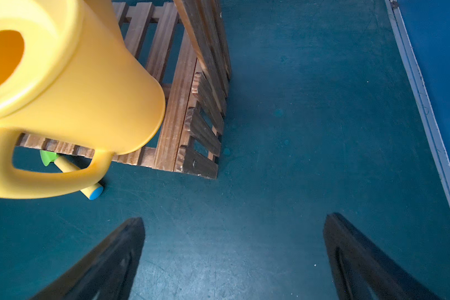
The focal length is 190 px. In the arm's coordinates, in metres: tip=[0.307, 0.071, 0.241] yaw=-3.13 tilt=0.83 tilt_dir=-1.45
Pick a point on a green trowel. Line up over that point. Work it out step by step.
Green trowel: pixel (47, 157)
Spot straight below the gripper: (243, 213)
Offset right in the image: about -0.376 m
Offset up in the image: about 0.087 m
Image right, in the arm's axes = (cos(yaw), sin(yaw)) = (cos(-3.13), sin(-3.13)) = (-1.000, -0.012)
Image up, in the arm's axes = (-sin(yaw), cos(yaw)) = (0.012, -1.000)
Move = offset right * image right + offset up * image up = -0.376 * (-1.000, -0.012) + 0.087 * (0.012, -1.000) = (0.377, -0.082) m
New position = tip + move = (0.307, 0.071) + (0.377, -0.082) = (0.684, -0.011) m
Length of the move = sqrt(0.377^2 + (-0.082)^2) = 0.386 m
Lined up before the move (within 0.02 m)? 0.386 >= 0.02, so no
